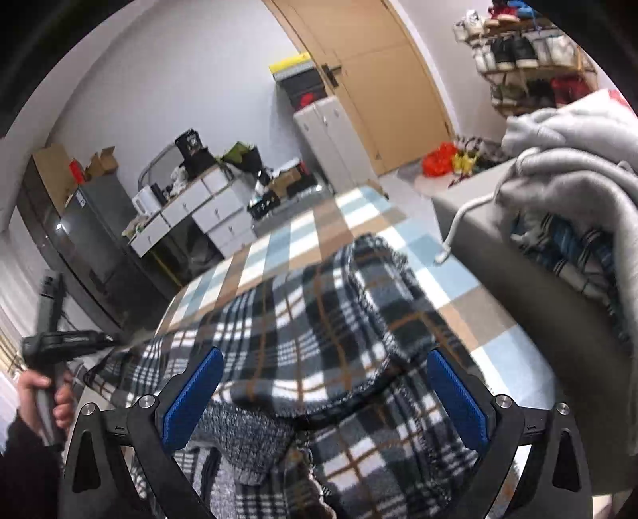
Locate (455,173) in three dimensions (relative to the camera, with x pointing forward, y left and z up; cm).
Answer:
(127.2, -81.4, 64.0)

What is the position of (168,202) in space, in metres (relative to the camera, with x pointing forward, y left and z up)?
(1.290, 1.000, 0.473)

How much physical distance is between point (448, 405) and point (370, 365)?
0.347ft

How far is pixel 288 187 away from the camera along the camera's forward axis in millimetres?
1249

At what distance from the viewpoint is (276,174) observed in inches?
59.03

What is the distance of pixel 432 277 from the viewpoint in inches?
11.16

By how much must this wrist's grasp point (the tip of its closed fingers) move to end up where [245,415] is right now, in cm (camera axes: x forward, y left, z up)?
(3.7, 6.5, -7.4)

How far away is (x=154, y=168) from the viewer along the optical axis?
4.686 ft

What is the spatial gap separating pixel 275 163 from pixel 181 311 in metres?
1.47

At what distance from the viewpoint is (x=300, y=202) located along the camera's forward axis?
120.2cm

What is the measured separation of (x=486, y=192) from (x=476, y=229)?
0.08 m

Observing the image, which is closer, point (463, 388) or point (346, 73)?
point (463, 388)

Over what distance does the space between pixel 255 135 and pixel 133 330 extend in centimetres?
206.7

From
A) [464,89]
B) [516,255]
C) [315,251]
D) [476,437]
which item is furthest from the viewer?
[464,89]

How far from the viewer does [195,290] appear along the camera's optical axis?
0.62 metres

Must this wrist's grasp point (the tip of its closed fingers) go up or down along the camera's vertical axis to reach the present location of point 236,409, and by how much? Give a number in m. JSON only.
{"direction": "down", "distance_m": 0.071}

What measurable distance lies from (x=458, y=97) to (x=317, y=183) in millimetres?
1430

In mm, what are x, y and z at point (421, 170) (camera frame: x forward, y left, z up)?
(1582, -706, 778)

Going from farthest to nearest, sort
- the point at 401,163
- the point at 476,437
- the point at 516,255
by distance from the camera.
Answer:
1. the point at 401,163
2. the point at 516,255
3. the point at 476,437

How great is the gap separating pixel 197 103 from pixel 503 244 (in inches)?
80.34

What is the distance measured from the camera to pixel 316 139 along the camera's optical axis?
1.22 metres

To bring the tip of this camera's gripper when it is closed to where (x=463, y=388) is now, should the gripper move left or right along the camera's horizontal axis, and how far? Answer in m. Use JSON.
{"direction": "right", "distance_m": 0.051}

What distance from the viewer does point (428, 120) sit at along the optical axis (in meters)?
1.59

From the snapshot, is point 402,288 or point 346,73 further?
point 346,73

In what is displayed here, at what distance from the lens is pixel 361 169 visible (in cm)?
133.7

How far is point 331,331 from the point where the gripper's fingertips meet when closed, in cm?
10.5
